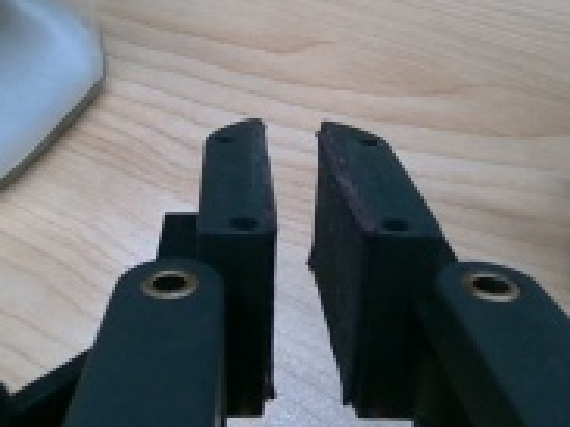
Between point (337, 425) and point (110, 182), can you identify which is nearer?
point (337, 425)

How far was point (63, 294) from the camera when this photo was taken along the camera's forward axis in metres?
0.16

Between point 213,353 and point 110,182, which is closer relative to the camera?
point 213,353

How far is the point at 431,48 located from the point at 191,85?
0.08 meters

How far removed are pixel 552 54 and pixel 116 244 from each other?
0.15 m

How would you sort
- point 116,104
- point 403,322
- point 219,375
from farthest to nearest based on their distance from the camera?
point 116,104 > point 403,322 > point 219,375

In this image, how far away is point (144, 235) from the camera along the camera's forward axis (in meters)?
0.17

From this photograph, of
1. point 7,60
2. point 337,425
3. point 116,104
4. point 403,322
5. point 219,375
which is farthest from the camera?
point 116,104

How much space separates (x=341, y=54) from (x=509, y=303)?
0.17 m

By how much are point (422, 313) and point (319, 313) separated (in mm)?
79

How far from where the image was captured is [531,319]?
0.07 meters

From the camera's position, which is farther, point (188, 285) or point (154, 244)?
point (154, 244)

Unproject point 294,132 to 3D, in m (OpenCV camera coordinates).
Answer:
(0.002, -0.024, 0.197)

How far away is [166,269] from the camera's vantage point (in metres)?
0.07

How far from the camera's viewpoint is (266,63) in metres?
0.22

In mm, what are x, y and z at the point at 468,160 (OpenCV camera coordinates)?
(50, -15, 190)

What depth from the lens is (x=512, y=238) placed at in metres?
0.17

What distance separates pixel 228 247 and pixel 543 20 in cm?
20.4

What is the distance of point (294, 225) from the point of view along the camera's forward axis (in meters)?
0.17

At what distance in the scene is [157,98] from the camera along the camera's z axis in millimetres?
208

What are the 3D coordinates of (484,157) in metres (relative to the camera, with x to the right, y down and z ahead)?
(0.055, -0.016, 0.192)

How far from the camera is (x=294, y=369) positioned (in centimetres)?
14.6
